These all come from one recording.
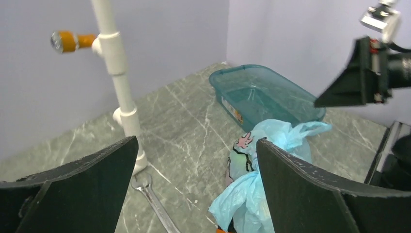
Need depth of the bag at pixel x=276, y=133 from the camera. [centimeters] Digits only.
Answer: 45.1
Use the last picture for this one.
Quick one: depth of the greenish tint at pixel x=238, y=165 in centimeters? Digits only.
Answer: 44.3
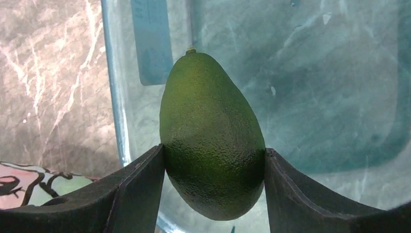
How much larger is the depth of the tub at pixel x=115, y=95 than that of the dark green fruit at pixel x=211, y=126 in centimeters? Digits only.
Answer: 5.5
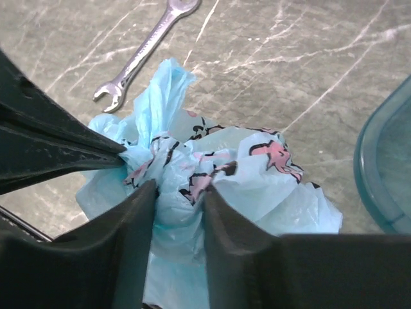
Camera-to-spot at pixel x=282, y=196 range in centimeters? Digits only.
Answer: 16.5
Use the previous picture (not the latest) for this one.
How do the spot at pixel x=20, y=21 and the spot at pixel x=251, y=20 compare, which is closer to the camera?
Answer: spot at pixel x=251, y=20
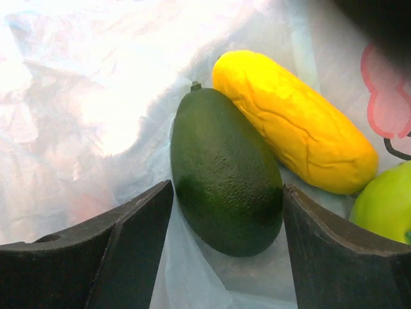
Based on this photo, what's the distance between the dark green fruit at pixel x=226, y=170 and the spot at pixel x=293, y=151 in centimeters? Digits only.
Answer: 4.2
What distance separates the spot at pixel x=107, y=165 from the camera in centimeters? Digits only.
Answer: 20.1
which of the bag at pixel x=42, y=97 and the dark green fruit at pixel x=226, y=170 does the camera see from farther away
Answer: bag
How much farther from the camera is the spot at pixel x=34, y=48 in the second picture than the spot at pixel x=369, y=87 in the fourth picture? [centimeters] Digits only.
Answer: 10.0
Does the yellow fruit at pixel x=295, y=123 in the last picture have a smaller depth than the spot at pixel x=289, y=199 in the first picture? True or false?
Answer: False.
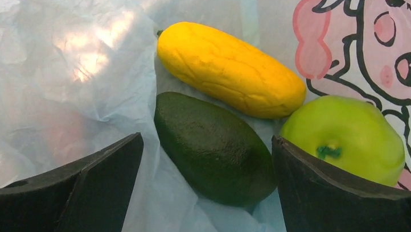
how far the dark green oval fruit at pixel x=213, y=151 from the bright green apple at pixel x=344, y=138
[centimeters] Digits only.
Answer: 7.8
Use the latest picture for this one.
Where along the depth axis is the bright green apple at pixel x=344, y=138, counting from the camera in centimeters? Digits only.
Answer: 14.3
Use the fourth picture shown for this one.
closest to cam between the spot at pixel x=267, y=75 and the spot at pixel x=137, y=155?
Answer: spot at pixel x=267, y=75
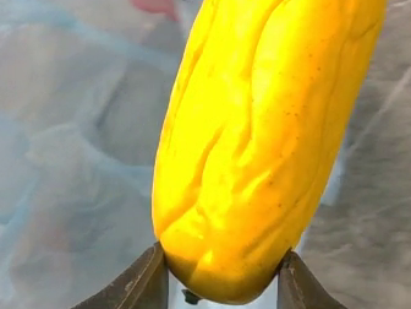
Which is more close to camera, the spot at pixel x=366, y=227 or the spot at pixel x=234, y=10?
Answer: spot at pixel x=234, y=10
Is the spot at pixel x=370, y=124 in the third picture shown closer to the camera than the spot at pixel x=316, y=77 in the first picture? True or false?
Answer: True.
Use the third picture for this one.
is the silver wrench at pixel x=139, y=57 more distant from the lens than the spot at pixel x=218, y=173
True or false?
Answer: True.
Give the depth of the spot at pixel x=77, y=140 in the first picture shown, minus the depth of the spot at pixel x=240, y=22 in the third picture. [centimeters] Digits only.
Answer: 20.4
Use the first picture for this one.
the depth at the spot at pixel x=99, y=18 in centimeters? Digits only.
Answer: 31.0
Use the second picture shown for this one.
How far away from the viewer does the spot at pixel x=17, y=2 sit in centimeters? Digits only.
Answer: 30.1
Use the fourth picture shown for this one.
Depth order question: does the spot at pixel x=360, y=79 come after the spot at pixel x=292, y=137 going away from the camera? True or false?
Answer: True.
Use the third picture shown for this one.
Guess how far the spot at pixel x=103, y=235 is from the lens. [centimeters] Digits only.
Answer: 7.5
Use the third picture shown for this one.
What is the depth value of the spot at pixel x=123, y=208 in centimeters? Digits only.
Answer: 10.1
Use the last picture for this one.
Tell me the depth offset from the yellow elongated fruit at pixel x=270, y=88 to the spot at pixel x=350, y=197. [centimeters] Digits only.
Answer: 21.2
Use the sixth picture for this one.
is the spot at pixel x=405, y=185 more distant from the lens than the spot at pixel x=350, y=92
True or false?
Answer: True.
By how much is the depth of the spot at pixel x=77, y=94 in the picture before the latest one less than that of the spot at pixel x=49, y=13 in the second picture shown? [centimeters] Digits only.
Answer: 10.4
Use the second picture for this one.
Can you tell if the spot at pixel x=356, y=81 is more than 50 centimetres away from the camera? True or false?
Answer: False.
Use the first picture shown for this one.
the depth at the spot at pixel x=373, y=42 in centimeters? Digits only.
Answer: 30.2
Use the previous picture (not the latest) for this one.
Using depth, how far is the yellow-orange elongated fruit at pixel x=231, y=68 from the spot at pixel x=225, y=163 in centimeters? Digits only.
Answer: 6.4
